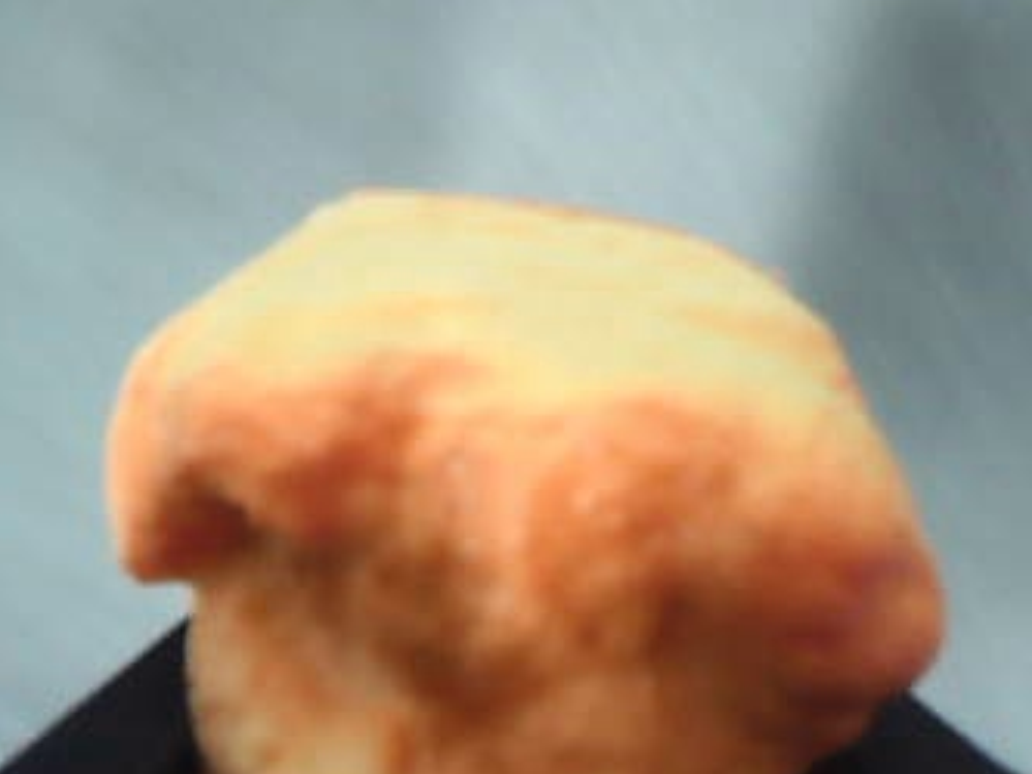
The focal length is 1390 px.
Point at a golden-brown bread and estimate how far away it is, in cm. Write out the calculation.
Location: (531, 506)
Opposite edges: (196, 600), (940, 600)
Size in the image = 940 − 196 = 744 px
Real size ≈ 4.5 cm
Depth = focal length × real size ÷ size in the image = 1390 × 4.5 ÷ 744 = 8.4 cm
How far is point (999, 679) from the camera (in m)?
0.235
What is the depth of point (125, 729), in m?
0.089
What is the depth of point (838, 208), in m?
0.236
